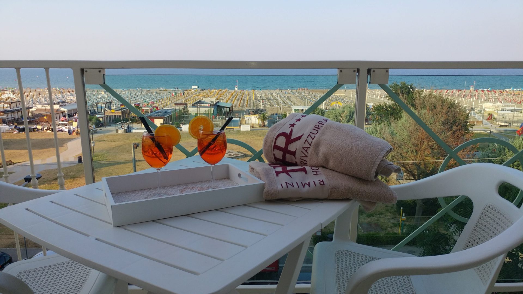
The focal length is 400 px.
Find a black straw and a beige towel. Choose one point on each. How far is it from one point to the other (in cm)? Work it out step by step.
Black straw: at (152, 137), depth ≈ 105.4 cm
Beige towel: at (319, 184), depth ≈ 109.7 cm
Offset across the image ≈ 46.3 cm
Depth offset = 109.7 - 105.4 = 4.3 cm
Distance = √(offset across the image² + depth offset²) = √(46.3² + 4.3²) = 46.5 cm
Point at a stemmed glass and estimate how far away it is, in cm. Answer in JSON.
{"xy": [157, 156], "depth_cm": 106.3}
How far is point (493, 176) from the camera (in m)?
1.21
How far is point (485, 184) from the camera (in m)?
1.23
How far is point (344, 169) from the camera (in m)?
1.14
